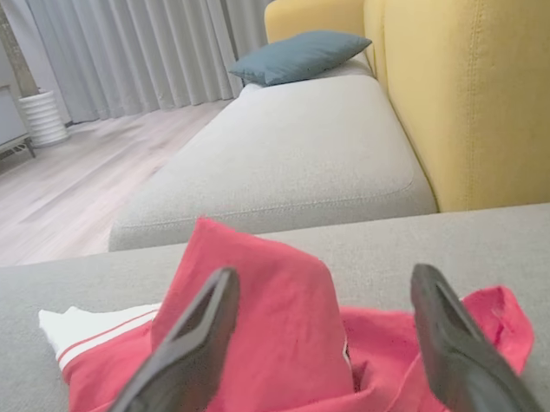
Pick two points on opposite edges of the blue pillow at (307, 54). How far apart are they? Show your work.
True size ≈ 53.3 cm
Edges: (240, 77), (362, 37)
Apparent size = sqrt((362 - 240)^2 + (77 - 37)^2) = 128 px
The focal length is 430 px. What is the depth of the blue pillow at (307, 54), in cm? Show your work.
Depth = focal length * true size / apparent size = 430 * 53.3 / 128 = 179.1 cm
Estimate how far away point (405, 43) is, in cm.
96.7
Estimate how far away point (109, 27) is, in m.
3.536
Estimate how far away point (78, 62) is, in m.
3.682
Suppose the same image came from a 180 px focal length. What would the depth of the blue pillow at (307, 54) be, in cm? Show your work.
Depth = focal length * true size / apparent size = 180 * 53.3 / 128 = 75.0 cm
